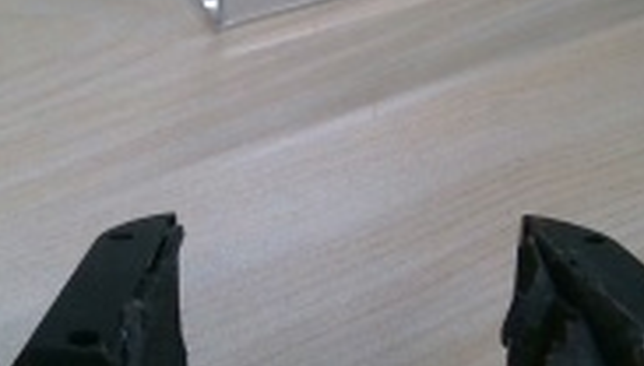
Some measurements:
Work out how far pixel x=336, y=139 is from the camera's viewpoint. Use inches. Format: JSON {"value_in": 6.7}
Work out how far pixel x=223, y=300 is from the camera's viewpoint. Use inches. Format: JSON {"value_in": 5.6}
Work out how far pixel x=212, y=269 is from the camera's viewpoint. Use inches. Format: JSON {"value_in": 5.8}
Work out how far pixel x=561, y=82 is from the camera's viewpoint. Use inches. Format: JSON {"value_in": 7.7}
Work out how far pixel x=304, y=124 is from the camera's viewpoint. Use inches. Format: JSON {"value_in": 6.8}
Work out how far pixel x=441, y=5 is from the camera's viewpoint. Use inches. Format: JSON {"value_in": 8.1}
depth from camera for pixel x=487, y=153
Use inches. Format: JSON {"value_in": 7.0}
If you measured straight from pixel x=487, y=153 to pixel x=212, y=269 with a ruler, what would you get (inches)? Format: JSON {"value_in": 2.7}
